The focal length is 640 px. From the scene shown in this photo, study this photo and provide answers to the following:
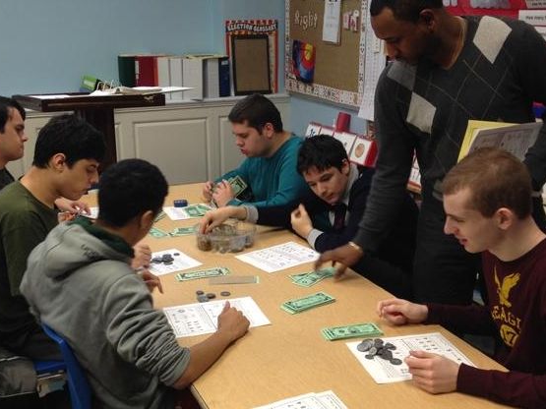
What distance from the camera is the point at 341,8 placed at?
169 inches

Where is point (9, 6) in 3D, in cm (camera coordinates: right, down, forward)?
(-186, -140, 458)

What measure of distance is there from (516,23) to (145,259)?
1.36m

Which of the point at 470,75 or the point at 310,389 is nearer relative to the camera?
the point at 310,389

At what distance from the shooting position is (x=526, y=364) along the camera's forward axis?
1.48 metres

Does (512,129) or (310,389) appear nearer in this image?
(310,389)

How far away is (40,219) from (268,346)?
826 millimetres

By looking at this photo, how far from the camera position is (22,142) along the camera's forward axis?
8.49ft

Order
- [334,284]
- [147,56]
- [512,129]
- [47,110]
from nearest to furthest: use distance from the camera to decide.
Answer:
[512,129] < [334,284] < [47,110] < [147,56]

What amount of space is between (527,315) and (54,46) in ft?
13.8

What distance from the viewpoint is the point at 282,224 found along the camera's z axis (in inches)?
104

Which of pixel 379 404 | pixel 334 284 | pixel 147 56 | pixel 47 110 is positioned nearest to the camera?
pixel 379 404

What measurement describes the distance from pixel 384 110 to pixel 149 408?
1160mm

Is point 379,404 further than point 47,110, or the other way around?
point 47,110

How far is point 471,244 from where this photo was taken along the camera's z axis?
4.86 ft

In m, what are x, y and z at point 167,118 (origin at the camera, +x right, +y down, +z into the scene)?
(-0.81, -0.66, 4.95)

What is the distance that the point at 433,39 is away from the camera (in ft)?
5.95

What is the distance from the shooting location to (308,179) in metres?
2.48

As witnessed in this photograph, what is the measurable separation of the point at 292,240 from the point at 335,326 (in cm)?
82

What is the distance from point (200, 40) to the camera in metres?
5.22

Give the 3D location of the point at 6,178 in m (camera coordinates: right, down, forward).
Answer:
(-1.04, -0.10, 2.54)

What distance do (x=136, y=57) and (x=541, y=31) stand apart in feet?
9.95

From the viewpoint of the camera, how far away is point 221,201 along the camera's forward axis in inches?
114
